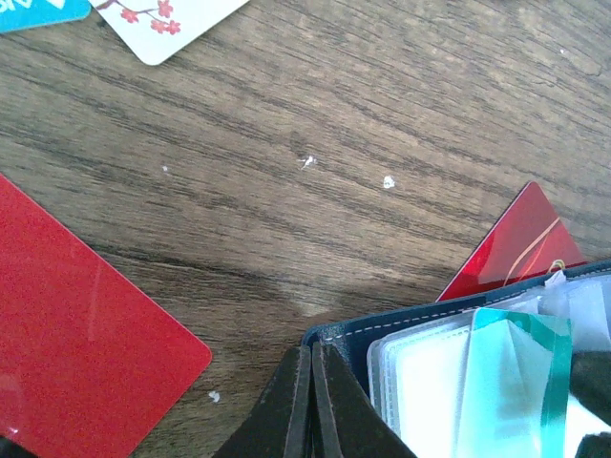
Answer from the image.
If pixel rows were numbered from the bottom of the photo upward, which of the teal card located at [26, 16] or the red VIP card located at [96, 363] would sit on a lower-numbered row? the red VIP card
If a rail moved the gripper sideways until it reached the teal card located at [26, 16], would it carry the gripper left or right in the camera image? left
